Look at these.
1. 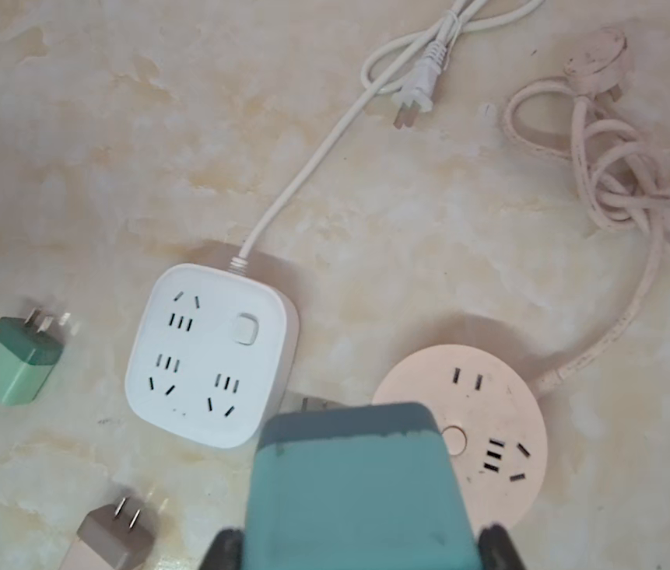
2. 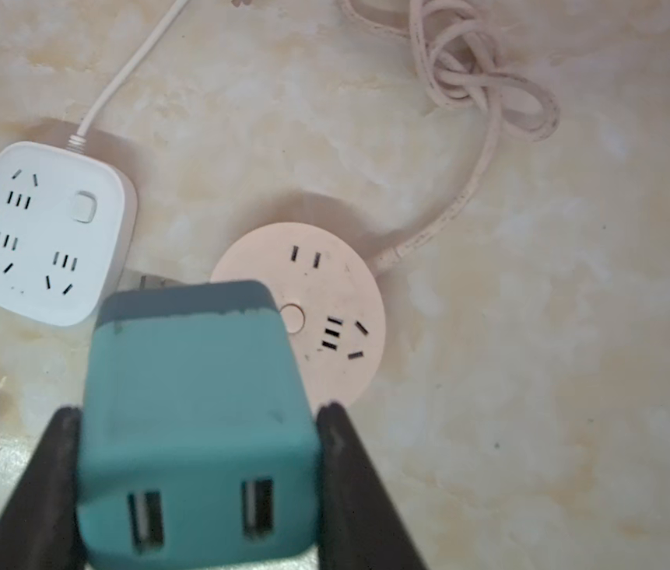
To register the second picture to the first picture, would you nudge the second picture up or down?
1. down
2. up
1
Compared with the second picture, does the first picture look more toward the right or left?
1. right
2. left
2
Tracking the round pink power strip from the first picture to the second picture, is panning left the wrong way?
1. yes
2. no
2
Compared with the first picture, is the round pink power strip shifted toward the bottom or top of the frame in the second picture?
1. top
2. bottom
1
